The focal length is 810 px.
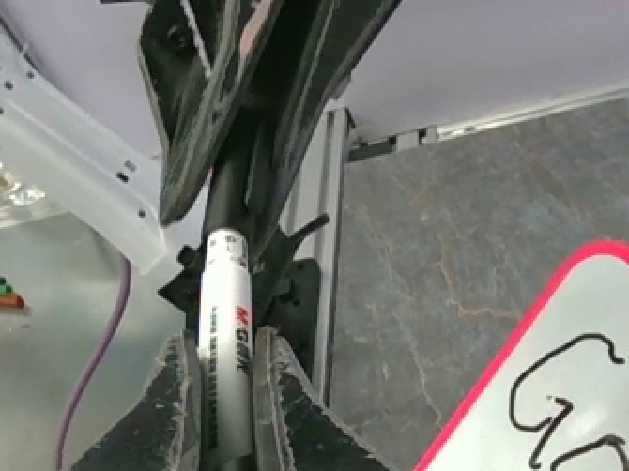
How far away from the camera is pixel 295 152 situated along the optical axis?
0.191 meters

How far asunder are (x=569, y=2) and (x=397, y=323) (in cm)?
34.2

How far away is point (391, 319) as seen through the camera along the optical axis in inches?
24.99

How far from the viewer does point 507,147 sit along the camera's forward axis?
72.6 cm

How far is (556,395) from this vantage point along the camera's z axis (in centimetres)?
34.6

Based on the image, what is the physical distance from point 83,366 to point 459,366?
1.113 feet

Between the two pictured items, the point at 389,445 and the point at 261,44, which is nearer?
the point at 261,44

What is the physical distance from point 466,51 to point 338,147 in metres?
0.150

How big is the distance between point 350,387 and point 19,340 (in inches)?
14.17

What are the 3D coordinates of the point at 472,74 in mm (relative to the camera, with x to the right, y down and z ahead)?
(151, -156, 811)

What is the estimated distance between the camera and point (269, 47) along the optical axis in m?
0.191

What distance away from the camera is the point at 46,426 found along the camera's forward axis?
0.680 metres

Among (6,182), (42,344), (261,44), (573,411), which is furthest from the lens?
(6,182)

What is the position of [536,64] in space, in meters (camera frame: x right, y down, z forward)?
(0.209, -0.162, 0.800)

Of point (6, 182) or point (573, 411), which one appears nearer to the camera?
point (573, 411)

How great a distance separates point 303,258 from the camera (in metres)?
0.721

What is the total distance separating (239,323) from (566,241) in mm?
531

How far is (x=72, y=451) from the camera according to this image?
0.649 meters

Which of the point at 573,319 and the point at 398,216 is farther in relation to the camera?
the point at 398,216

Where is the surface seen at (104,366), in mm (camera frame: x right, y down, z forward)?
(-188, 117, 708)

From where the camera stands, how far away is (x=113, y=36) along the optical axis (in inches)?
31.61

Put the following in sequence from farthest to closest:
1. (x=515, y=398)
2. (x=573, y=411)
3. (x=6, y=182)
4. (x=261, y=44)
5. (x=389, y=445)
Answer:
(x=6, y=182), (x=389, y=445), (x=515, y=398), (x=573, y=411), (x=261, y=44)

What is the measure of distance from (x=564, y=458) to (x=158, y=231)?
291mm
